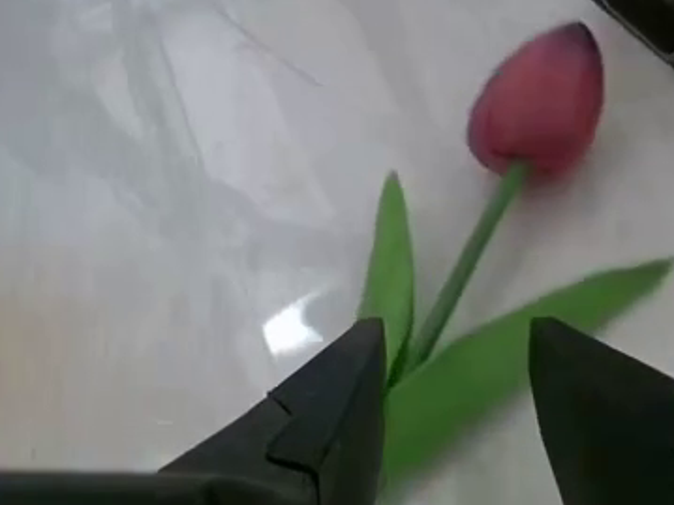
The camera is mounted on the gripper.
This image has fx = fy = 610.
estimated depth of the bloom near [537, 94] - 6.3 in
estimated depth of the point at [207, 141] - 9.3 in
estimated depth of the point at [361, 30] - 9.6 in
estimated depth of the point at [352, 32] - 9.6 in
